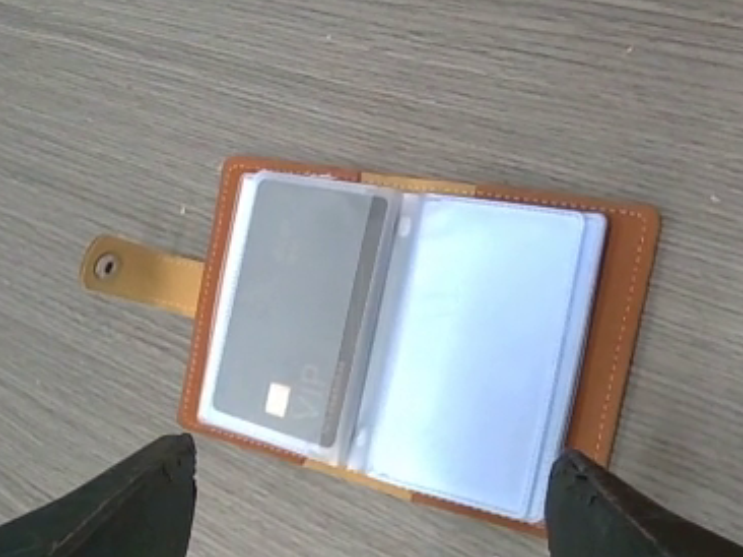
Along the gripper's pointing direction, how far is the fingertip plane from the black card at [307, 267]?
~4.7 inches
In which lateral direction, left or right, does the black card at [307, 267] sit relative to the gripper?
Left
